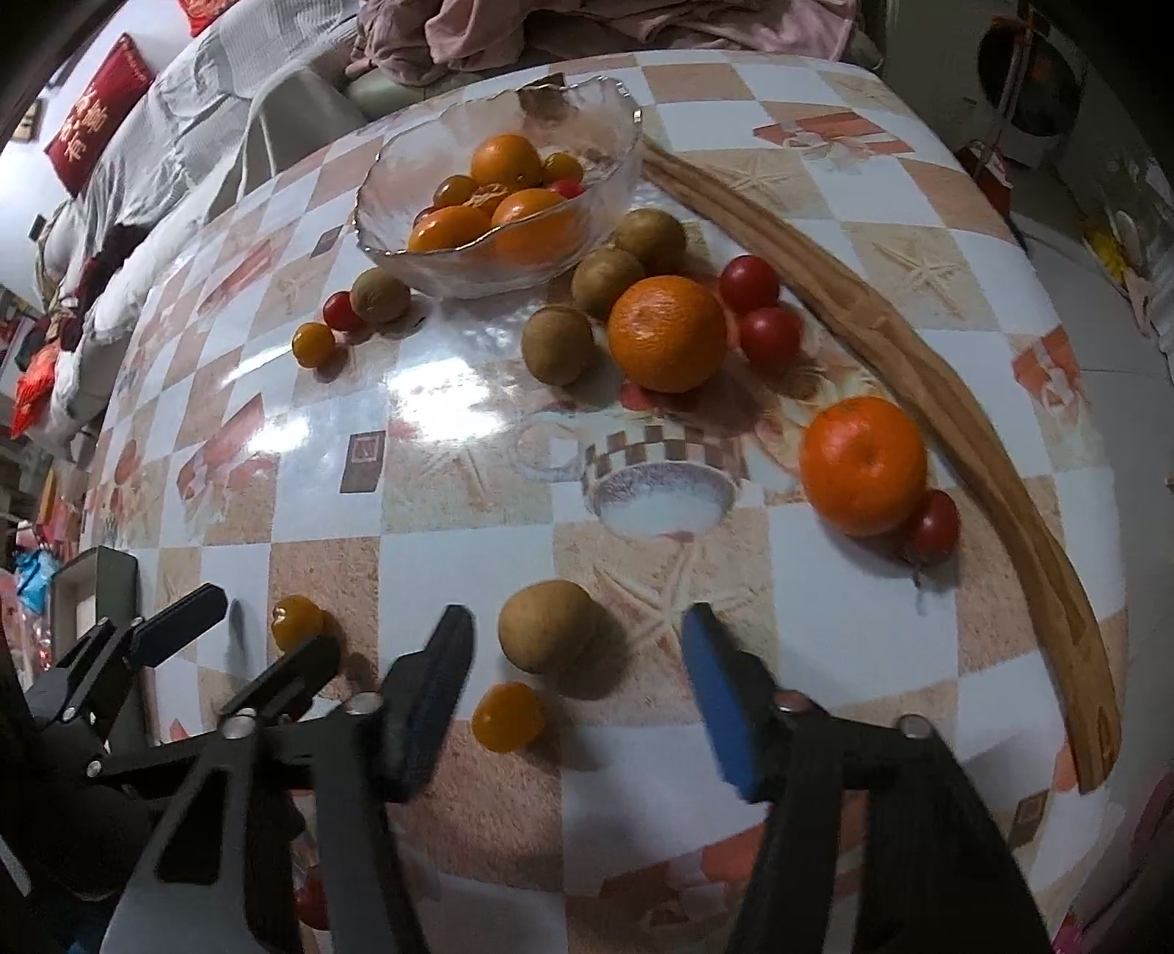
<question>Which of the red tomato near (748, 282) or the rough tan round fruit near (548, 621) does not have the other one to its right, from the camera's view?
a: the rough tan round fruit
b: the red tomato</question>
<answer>b</answer>
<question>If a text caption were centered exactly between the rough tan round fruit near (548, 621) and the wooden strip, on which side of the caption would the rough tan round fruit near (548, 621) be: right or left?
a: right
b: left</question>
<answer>b</answer>
